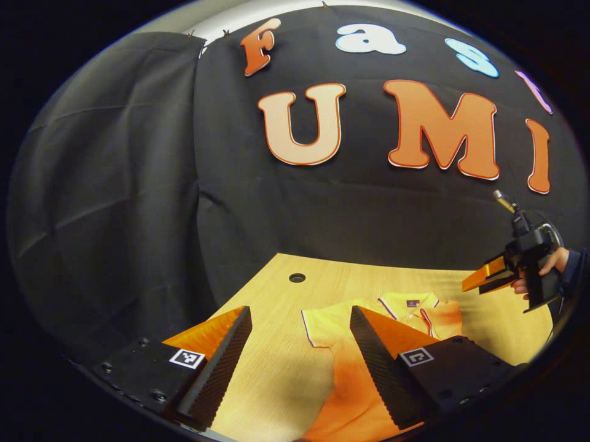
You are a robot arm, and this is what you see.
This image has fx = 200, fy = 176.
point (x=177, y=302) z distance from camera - 64.2 cm
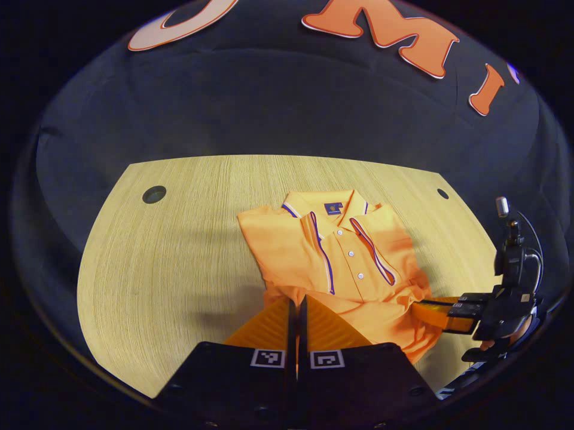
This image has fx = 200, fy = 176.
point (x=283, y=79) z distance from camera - 28.3 cm
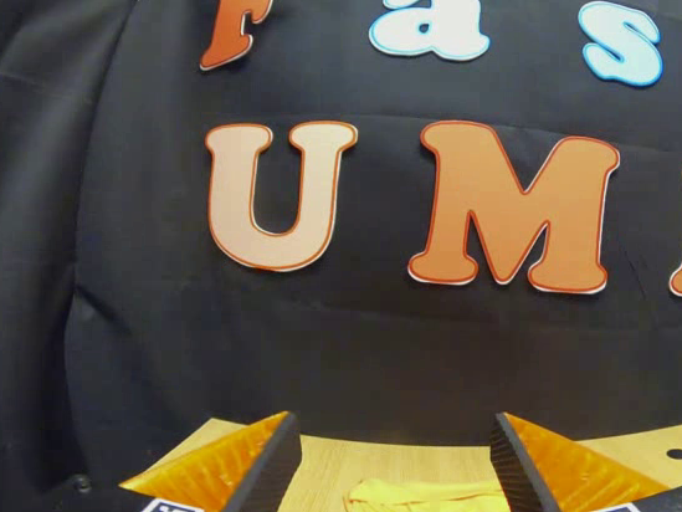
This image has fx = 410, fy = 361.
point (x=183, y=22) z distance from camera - 77.2 cm
